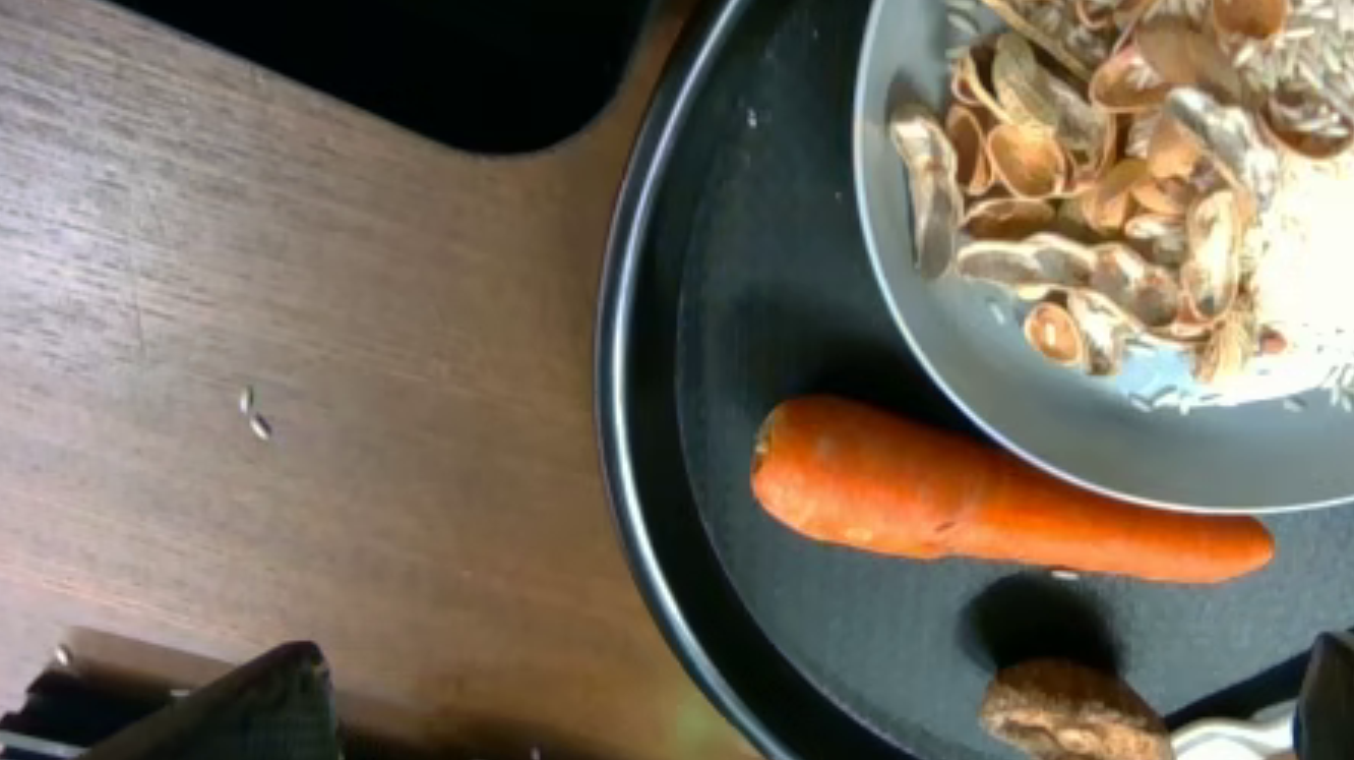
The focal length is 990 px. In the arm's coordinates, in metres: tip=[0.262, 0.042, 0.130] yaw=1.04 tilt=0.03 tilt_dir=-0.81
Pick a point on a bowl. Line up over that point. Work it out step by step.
Bowl: at (1273, 456)
Spot straight below the gripper: (829, 203)
Error right in the picture ≈ 0.104 m
Error up in the picture ≈ -0.057 m
Picture right, in the arm's axes = (cos(yaw), sin(yaw)) = (cos(1.04), sin(1.04)) = (0.506, 0.862)
Picture up, in the arm's axes = (-sin(yaw), cos(yaw)) = (-0.862, 0.506)
Move = error right · picture right + error up · picture up = 0.104 · (0.506, 0.862) + (-0.057) · (-0.862, 0.506) = (0.102, 0.061) m
Target = tip + move = (0.262, 0.042) + (0.102, 0.061) = (0.364, 0.103) m
Distance to move = √(0.102² + 0.061²) = 0.119 m
Already lined up (within 0.02 m)? 0.119 ≥ 0.02, so no
